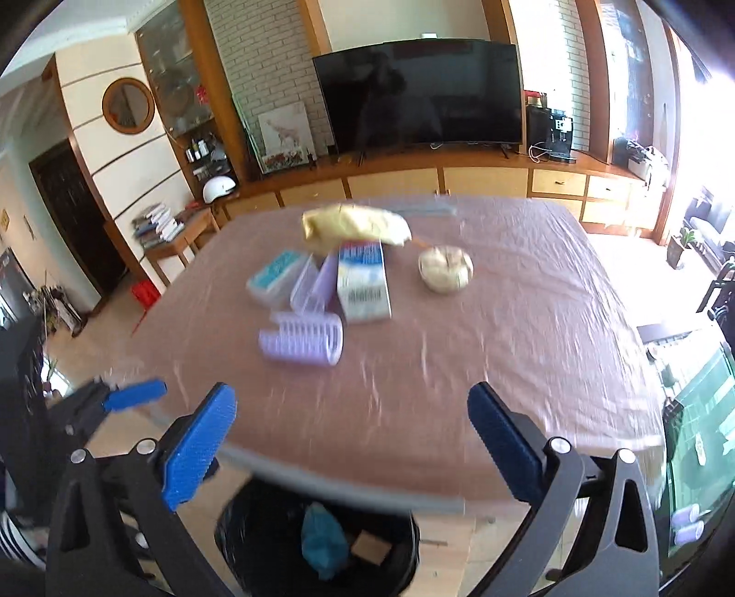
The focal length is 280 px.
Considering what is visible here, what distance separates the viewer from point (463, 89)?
3.968 feet

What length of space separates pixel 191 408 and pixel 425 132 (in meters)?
1.837

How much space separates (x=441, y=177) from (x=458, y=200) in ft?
4.180

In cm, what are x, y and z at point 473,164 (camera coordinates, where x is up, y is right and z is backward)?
(85.0, 69.8, -139.2)

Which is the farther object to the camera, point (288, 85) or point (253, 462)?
point (288, 85)

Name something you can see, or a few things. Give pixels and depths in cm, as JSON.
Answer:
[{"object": "bin", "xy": [257, 542], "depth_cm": 27.3}, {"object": "table", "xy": [506, 349], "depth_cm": 22.6}]

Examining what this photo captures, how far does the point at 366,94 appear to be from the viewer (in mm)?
1342

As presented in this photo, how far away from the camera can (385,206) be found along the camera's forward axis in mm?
463

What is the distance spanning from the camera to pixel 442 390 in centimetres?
21.6

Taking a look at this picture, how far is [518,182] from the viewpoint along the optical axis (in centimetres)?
139.9

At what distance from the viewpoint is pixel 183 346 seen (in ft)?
1.046

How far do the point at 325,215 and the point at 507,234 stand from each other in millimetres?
247

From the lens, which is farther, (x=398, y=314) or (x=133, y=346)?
(x=133, y=346)

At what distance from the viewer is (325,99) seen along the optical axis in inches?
54.39

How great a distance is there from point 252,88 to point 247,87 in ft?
0.145

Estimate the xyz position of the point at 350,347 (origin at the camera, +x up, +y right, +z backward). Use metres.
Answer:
(-0.036, -0.003, -0.267)

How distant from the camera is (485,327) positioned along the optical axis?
9.74 inches

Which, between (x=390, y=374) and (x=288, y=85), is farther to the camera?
(x=288, y=85)
